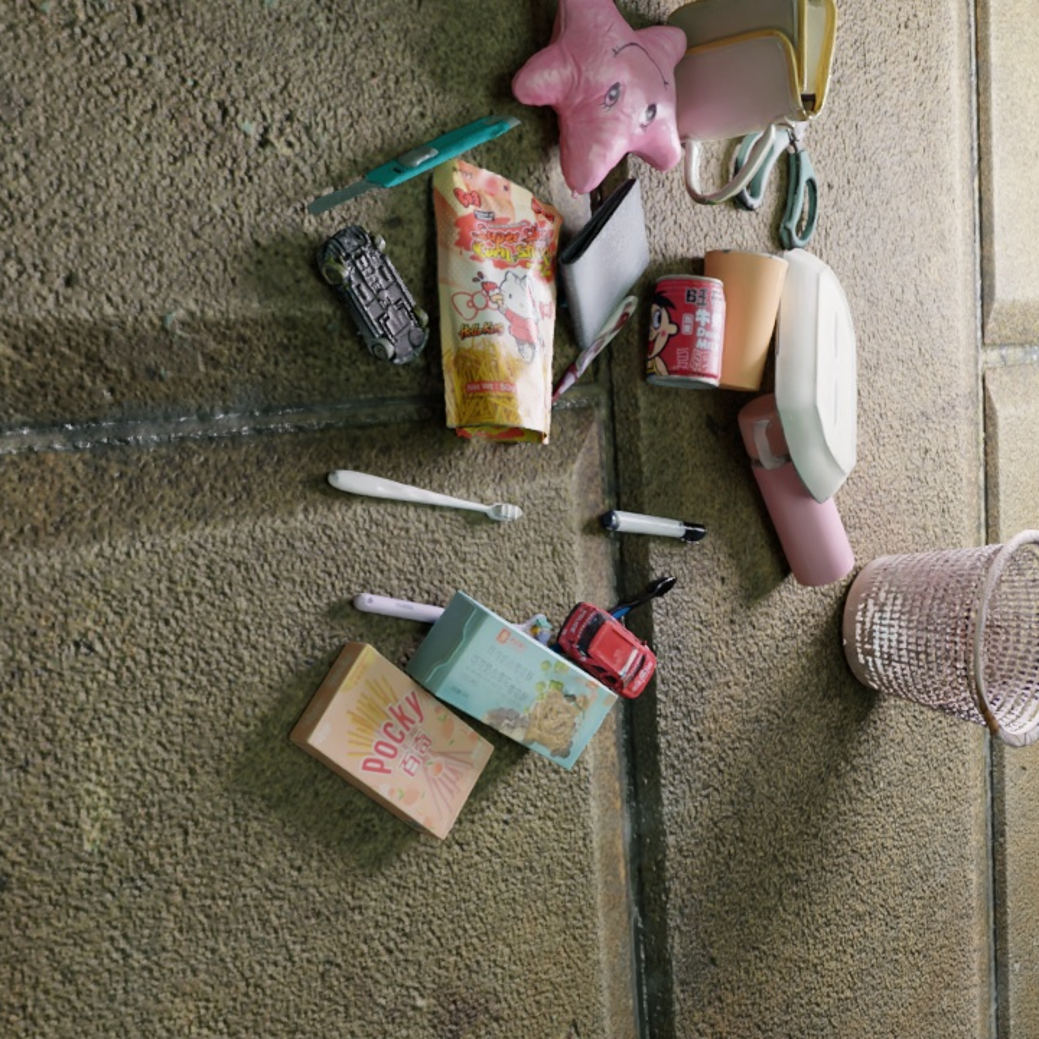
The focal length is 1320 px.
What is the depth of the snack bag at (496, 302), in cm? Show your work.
Opposite edges: (496, 174), (496, 440)
Physical span ≈ 20.8 cm
Apparent span = 440 − 174 = 266 px
Distance = focal length × physical span ÷ apparent span = 1320 × 20.8 ÷ 266 = 103.2 cm
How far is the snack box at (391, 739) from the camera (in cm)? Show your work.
Opposite edges: (320, 685), (471, 792)
Physical span ≈ 13.9 cm
Apparent span = √((471 − 320)² + (792 − 685)²) = 185 px
Distance = focal length × physical span ÷ apparent span = 1320 × 13.9 ÷ 185 = 99.2 cm
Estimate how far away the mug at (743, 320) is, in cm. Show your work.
Opposite edges: (746, 252), (729, 390)
Physical span ≈ 12.9 cm
Apparent span = √((746 − 729)² + (390 − 252)²) = 139 px
Distance = focal length × physical span ÷ apparent span = 1320 × 12.9 ÷ 139 = 122.5 cm
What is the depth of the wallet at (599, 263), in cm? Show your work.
Opposite edges: (636, 178), (579, 350)
Physical span ≈ 15.3 cm
Apparent span = √((636 − 579)² + (350 − 178)²) = 181 px
Distance = focal length × physical span ÷ apparent span = 1320 × 15.3 ÷ 181 = 111.6 cm
